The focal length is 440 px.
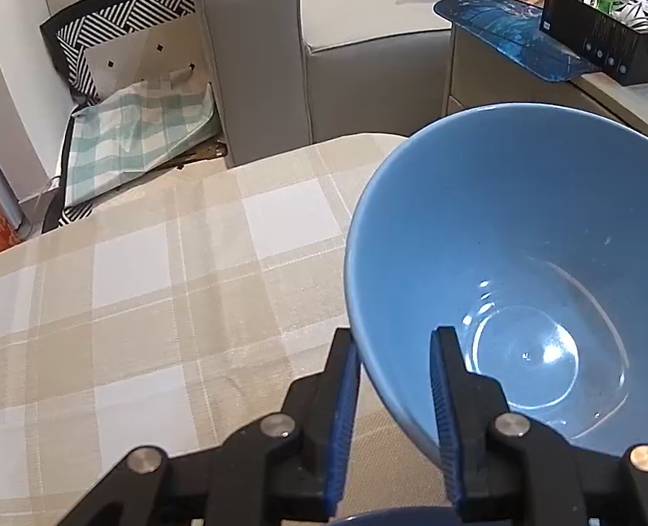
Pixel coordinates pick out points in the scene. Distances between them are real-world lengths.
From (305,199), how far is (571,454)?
0.351 m

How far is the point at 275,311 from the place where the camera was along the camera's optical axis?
32.7 cm

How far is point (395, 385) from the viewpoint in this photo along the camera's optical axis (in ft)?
0.380

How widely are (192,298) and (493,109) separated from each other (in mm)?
263

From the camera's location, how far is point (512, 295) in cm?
19.8

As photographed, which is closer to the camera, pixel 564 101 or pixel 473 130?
pixel 473 130

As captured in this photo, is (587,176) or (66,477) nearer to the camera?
(587,176)

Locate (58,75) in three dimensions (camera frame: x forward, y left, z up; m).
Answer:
(1.216, 0.940, 0.601)

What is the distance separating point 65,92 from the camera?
127.9cm

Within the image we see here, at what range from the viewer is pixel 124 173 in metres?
1.113

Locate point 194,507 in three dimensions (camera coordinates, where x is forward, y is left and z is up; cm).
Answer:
(7.2, 2.6, -4.6)

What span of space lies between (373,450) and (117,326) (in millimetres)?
219

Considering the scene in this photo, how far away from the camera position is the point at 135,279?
35.7 cm

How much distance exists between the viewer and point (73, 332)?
327mm

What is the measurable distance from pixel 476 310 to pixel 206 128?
114.5 centimetres

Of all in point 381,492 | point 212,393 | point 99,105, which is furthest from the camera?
point 99,105

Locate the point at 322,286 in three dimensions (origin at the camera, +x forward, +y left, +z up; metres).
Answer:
(0.338, 0.001, -0.018)

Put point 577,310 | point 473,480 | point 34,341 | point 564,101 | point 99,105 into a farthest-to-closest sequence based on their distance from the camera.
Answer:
point 99,105 → point 564,101 → point 34,341 → point 577,310 → point 473,480

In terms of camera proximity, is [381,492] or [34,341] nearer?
[381,492]

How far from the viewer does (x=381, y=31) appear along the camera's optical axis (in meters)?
0.854

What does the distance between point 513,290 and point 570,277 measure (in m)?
0.032

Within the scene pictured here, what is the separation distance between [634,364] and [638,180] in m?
0.088

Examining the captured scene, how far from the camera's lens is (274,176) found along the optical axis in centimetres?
42.2
